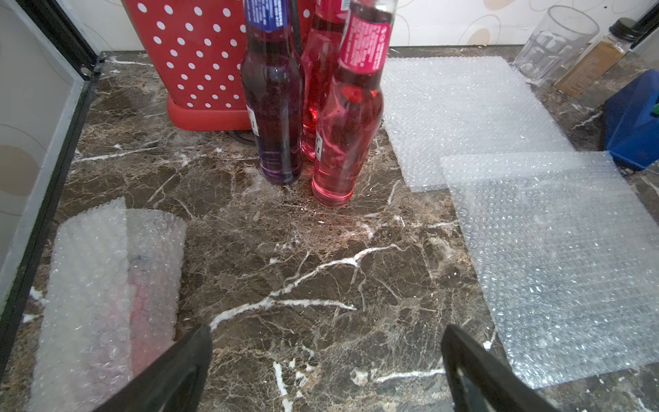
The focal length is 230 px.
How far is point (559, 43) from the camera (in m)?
0.394
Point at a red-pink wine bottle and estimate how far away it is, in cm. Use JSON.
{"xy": [326, 33], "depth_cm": 19.1}
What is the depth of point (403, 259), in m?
0.269
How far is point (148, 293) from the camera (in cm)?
18.2
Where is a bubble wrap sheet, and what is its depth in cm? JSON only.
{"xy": [561, 232], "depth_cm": 30.7}
